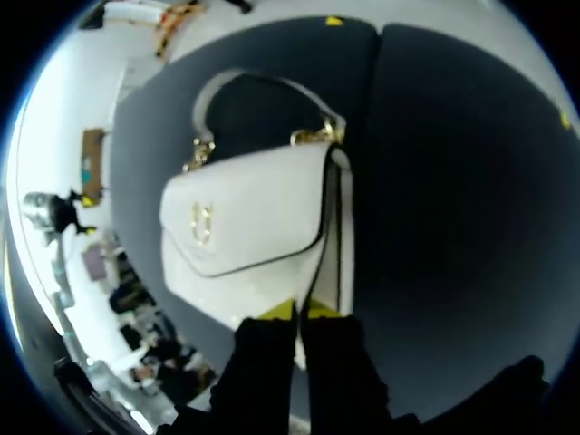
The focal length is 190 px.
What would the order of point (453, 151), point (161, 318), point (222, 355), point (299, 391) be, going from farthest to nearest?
point (161, 318) > point (222, 355) > point (299, 391) > point (453, 151)

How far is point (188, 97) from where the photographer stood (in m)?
0.20

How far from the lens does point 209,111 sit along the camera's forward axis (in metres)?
0.19

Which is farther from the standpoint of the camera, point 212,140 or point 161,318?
point 161,318

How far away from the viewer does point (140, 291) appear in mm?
2116

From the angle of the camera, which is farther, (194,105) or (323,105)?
(194,105)

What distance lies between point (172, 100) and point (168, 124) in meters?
0.05

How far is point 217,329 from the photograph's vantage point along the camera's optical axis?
0.930ft

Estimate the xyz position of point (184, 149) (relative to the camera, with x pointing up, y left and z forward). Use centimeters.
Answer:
(10.6, 16.1, 22.3)

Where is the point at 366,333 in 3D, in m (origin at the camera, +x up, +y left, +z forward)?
(-0.103, -0.065, 0.155)

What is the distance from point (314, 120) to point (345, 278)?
0.12m

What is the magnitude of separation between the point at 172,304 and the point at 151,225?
20.0cm

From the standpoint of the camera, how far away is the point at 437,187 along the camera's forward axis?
10.8 centimetres

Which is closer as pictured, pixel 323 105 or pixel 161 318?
pixel 323 105

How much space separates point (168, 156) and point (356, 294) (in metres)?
0.33

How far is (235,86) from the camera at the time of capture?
164mm

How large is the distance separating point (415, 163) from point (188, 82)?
32.4 centimetres

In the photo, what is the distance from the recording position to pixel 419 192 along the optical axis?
4.53 inches

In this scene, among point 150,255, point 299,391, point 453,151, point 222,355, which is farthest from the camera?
point 150,255

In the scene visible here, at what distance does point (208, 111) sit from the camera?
0.19m

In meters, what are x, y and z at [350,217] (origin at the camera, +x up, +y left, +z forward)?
(0.006, -0.035, 0.128)

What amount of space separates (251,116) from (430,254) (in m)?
0.20

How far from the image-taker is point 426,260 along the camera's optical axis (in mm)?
121
